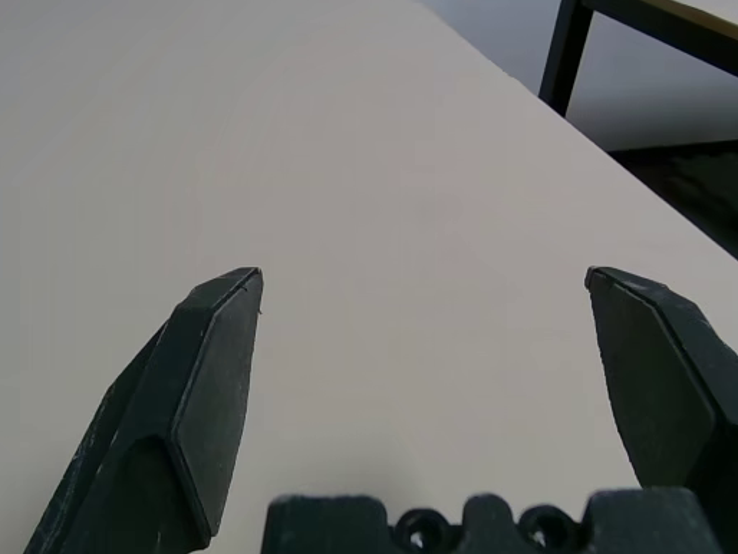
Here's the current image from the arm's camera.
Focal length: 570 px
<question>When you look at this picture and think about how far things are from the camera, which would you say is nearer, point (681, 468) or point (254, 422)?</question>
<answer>point (681, 468)</answer>
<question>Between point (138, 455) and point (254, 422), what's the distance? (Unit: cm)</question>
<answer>14.1</answer>
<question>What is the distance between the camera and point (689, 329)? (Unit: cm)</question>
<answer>9.1</answer>
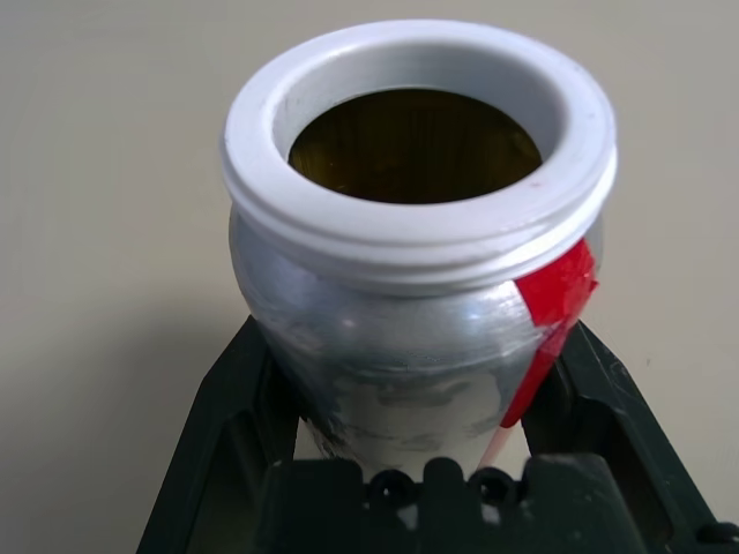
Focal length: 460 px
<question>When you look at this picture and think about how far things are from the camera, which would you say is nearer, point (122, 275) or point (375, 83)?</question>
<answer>point (375, 83)</answer>
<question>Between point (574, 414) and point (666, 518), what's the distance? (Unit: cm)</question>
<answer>2.0</answer>
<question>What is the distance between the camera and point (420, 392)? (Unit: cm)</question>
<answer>6.9</answer>
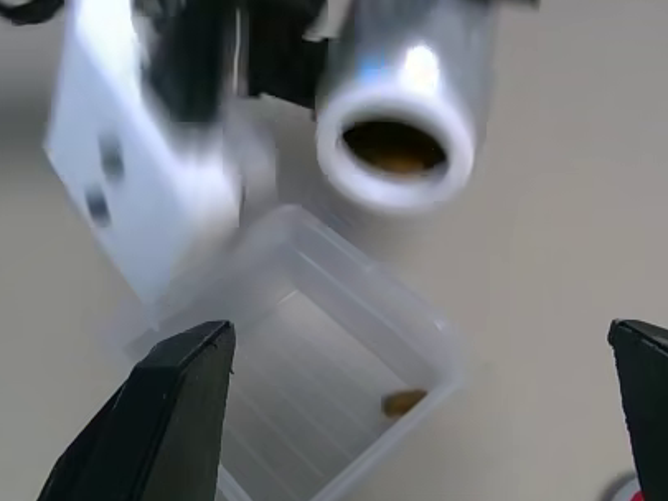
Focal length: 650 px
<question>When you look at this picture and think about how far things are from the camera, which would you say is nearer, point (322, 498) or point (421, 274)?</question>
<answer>point (322, 498)</answer>
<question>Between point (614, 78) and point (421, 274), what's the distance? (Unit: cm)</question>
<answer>24.5</answer>
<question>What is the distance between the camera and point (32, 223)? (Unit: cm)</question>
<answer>38.4</answer>
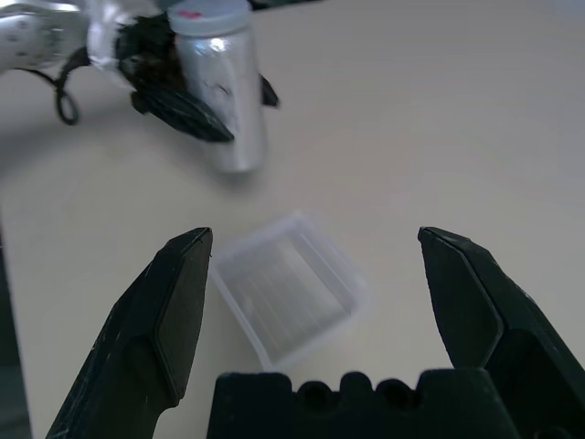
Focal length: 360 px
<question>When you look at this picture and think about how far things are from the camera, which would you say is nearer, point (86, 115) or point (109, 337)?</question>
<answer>point (109, 337)</answer>
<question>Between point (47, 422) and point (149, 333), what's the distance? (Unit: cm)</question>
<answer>25.2</answer>
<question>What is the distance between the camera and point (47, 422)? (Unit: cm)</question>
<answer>25.0</answer>
